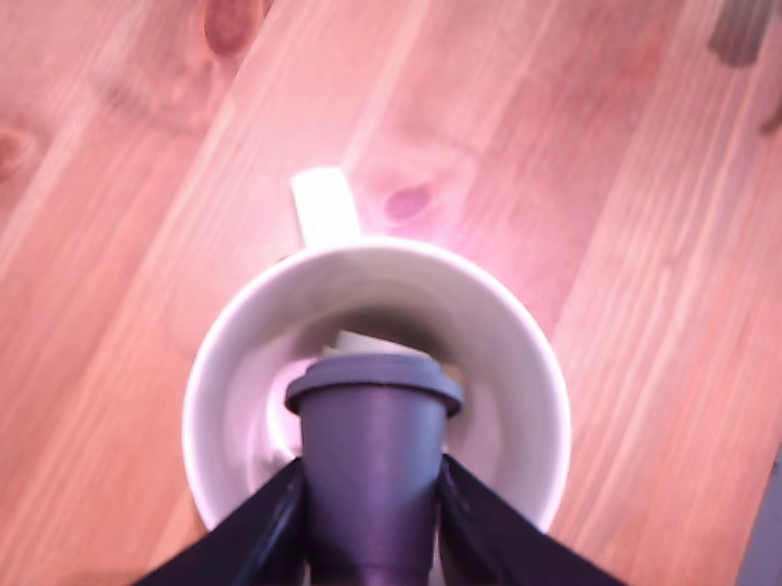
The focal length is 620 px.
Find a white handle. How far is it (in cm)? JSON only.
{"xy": [322, 194], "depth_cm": 15.4}
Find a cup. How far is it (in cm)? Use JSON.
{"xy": [399, 290], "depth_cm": 15.7}
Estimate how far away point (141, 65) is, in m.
0.22
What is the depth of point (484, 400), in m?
0.17
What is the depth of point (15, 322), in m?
0.21
